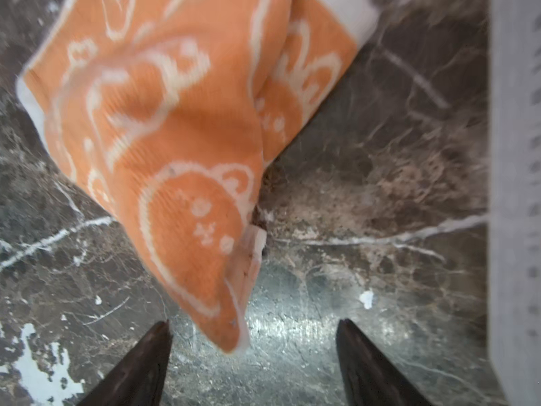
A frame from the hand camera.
In this image, the depth of point (264, 278) is roughly 0.15 metres.
The estimated depth of point (459, 230) from the camera is 0.13 metres.
By my estimate, point (100, 37) is 0.15 metres from the camera.
Between point (516, 355) and point (344, 326), the one more in the foreground is point (344, 326).
In the real scene, point (459, 230) and point (100, 37) are separated by 0.25 metres, point to point.
The camera is separated from point (324, 352) by 0.15 metres.
The segment joining point (344, 326) and point (264, 278) has a length of 0.07 metres.
